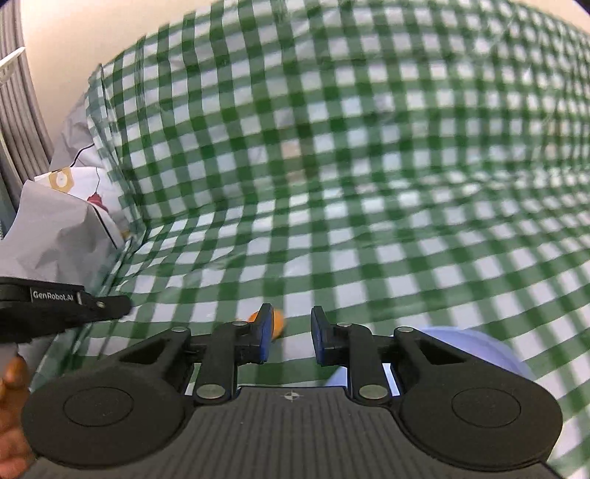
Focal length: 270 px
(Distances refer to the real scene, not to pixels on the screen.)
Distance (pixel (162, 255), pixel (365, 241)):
34 cm
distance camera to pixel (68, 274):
33 cm
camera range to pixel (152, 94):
43 cm
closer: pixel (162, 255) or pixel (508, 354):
Pixel (508, 354)
